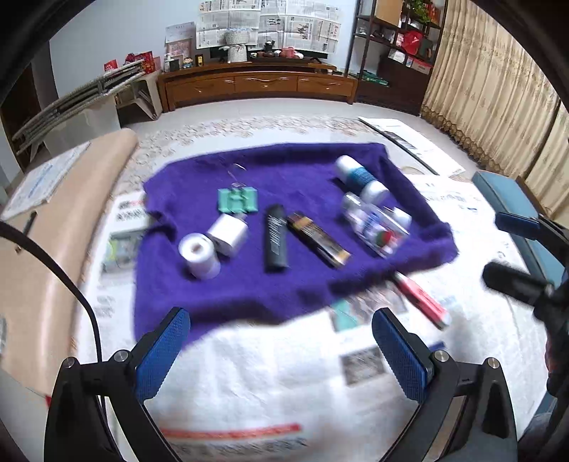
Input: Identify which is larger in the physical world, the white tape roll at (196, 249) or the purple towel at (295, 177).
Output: The purple towel.
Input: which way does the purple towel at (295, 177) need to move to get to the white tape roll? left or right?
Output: Left.
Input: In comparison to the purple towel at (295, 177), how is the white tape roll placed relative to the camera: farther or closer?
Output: Closer.
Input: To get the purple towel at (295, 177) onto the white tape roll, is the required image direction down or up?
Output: Down.
